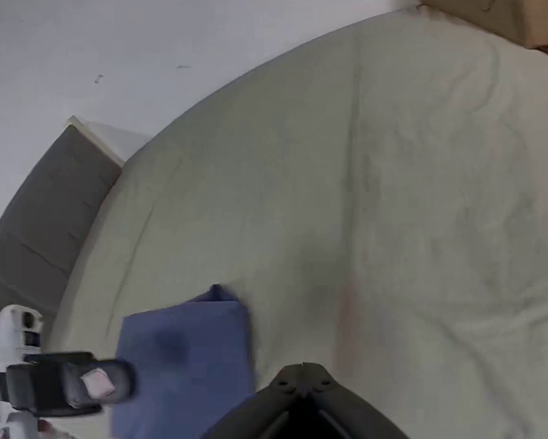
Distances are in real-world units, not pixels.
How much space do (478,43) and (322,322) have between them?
633 millimetres

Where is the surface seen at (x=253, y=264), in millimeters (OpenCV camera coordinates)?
(-26, 54, 335)

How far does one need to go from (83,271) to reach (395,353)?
2.945 feet

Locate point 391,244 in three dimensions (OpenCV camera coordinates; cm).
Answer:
(11.4, 2.3, 25.0)

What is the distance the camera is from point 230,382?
0.762ft

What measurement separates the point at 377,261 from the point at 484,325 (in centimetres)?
11.6

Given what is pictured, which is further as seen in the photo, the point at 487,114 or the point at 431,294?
the point at 487,114

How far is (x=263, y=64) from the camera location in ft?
3.052

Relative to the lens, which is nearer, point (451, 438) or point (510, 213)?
point (451, 438)

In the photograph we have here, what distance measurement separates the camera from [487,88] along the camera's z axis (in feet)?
1.009

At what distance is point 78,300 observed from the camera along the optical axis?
25.26 inches

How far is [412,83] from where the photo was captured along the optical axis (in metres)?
0.401

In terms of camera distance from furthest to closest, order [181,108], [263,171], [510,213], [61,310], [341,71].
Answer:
[181,108] → [61,310] → [341,71] → [263,171] → [510,213]

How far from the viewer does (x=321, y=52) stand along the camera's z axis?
0.717 meters

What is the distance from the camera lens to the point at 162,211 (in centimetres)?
58.8

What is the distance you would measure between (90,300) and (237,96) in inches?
28.04

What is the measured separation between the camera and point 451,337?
170 millimetres

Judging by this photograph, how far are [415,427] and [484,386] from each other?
0.199 ft

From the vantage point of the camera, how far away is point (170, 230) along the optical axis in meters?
0.510

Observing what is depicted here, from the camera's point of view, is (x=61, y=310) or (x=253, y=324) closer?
(x=253, y=324)

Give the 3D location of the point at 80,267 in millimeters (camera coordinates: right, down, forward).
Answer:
(-668, 140, 789)

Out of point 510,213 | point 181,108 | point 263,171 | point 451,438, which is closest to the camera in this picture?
point 451,438

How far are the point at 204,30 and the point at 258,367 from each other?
43.18 inches
